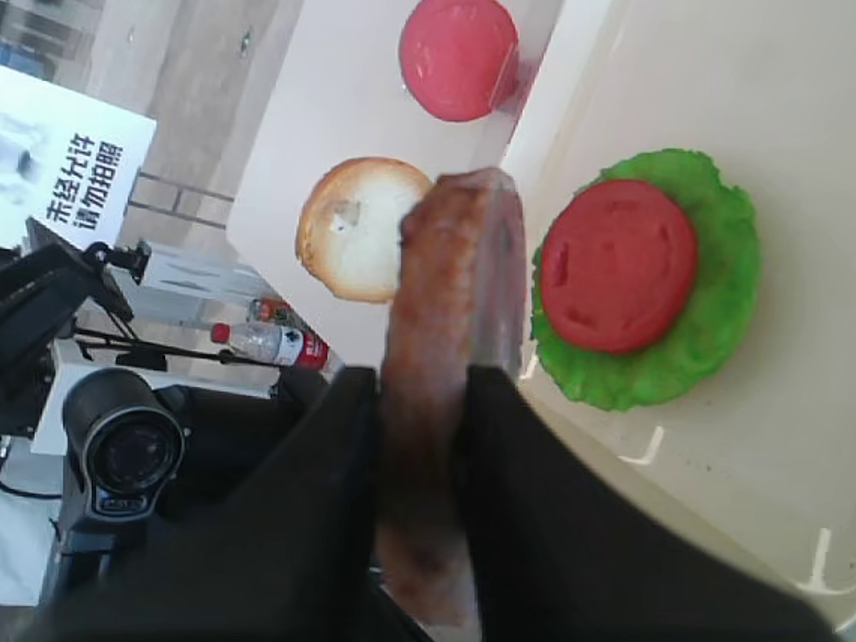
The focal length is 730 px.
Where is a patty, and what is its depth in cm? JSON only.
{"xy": [446, 290], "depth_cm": 11.2}
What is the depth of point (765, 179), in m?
0.313
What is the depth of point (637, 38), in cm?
38.9
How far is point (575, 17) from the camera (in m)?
0.408
